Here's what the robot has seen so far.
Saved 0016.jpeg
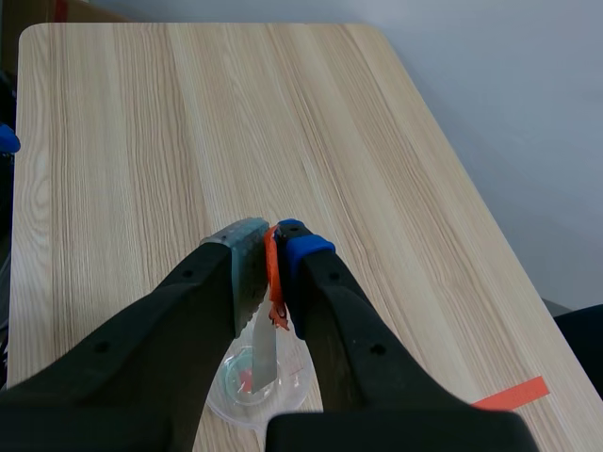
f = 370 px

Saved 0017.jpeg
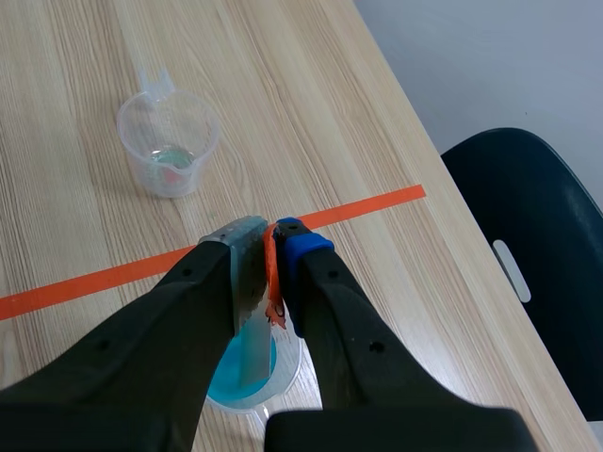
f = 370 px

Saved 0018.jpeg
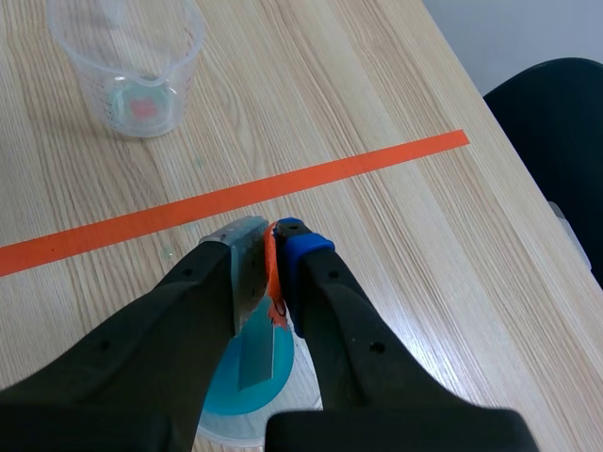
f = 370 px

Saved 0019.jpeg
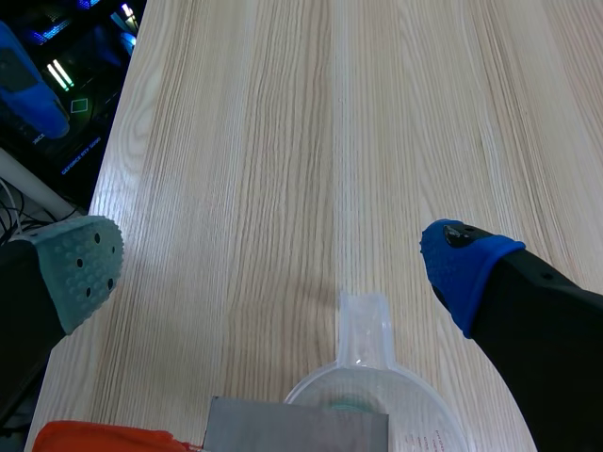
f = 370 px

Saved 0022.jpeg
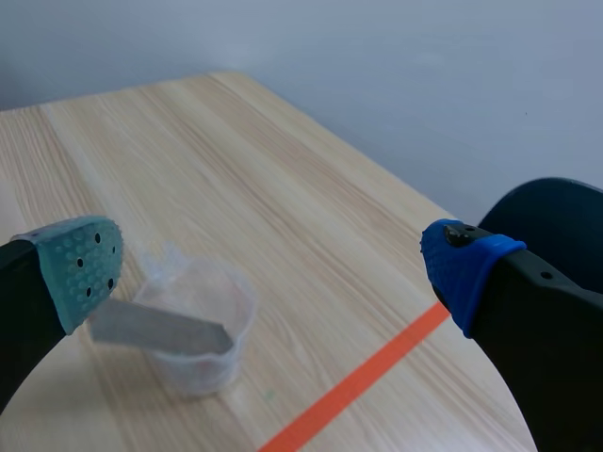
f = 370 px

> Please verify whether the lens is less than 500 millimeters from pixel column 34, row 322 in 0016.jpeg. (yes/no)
yes
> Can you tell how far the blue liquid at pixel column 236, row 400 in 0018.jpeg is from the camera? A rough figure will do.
232 millimeters
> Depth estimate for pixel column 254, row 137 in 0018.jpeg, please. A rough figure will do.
340 millimeters
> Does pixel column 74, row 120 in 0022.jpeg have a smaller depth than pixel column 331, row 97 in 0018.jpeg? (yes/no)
no
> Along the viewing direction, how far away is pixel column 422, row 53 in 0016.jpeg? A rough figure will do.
743 millimeters
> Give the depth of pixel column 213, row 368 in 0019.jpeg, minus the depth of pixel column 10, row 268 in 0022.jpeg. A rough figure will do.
186 millimeters
